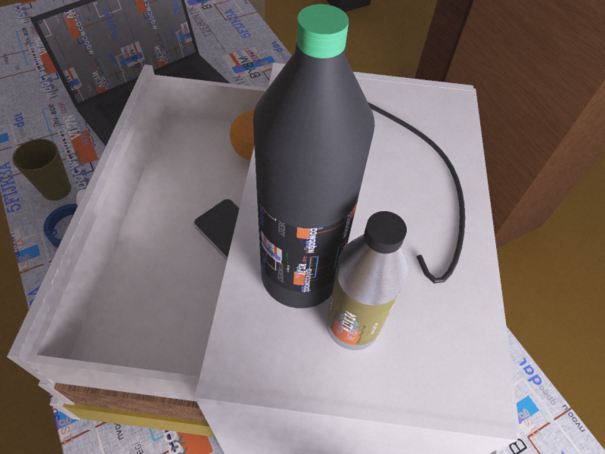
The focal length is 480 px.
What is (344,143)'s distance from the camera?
32.0 cm

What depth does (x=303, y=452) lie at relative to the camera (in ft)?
2.11

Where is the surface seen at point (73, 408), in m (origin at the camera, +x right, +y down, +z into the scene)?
(-0.328, 0.261, 0.687)

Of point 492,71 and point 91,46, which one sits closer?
point 91,46

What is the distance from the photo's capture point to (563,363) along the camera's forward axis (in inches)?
71.02

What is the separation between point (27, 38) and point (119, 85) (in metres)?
0.35

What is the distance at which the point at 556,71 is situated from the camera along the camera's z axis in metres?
1.39

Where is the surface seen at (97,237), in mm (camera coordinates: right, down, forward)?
(-263, 14, 615)

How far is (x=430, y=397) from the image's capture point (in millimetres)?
469

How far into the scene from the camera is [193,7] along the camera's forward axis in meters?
1.39

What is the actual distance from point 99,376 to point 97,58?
0.84 m

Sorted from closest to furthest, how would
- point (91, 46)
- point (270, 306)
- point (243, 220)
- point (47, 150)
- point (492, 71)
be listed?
point (270, 306), point (243, 220), point (47, 150), point (91, 46), point (492, 71)

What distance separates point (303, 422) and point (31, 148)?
2.570 feet

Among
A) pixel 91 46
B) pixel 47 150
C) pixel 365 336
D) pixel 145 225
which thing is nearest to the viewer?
pixel 365 336

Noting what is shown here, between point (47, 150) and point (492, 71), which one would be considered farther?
point (492, 71)

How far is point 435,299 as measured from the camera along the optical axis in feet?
1.73

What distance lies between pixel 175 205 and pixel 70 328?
0.738ft

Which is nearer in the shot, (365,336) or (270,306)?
(365,336)

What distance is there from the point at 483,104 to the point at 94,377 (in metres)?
1.58

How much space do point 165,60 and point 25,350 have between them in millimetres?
896

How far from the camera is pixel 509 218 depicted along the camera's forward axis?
1.82 metres

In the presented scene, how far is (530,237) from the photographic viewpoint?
2.12 meters

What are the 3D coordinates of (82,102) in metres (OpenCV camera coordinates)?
(-0.518, -0.292, 1.127)
